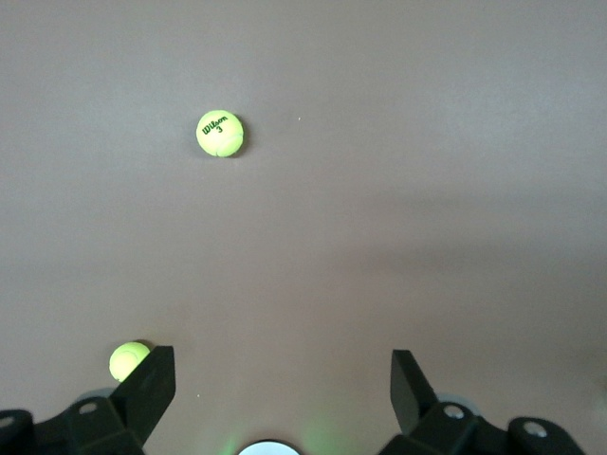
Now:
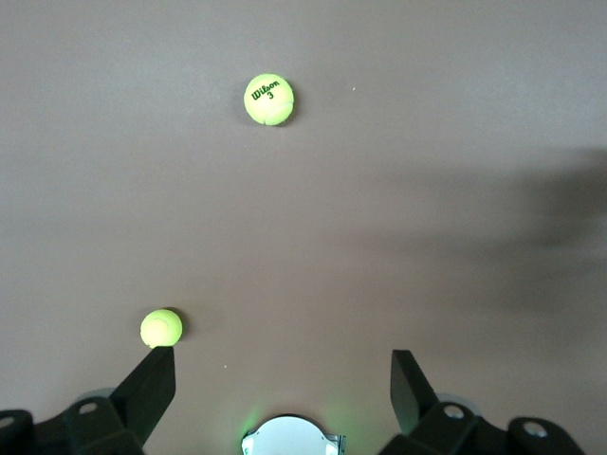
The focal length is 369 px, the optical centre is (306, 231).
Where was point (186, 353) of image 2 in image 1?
hidden
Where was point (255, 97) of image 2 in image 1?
[205, 131]
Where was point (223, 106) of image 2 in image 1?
[179, 142]
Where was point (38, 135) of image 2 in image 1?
[1, 180]
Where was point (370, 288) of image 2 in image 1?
[333, 305]
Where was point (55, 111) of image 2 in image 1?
[17, 156]
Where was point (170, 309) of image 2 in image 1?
[139, 341]
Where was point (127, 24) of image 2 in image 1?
[84, 72]
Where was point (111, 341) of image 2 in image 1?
[82, 380]
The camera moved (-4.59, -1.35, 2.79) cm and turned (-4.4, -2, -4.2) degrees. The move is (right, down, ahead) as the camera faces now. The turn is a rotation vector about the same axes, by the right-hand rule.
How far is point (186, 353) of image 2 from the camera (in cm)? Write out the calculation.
Same point in image 1: hidden, so can't triangulate
Depth by eye ≈ 68.1 cm
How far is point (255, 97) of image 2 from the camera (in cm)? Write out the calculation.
Same point in image 1: (205, 131)
Lens distortion: small
Corrected for the turn = (205, 131) rotated by (4.4, 2, 4.2) degrees = (225, 94)
Parallax in x = 225 − 255 = -30 px
Pixels from centre = 225 − 306 = -81 px
Depth = (focal length × move right − pixels from centre × move ahead) / parallax = (369 × (-4.59) − (-81) × 2.79) / (-30) = (-1693.71 − (-225.99)) / (-30) = -1467.72 / (-30) = 48.9 cm
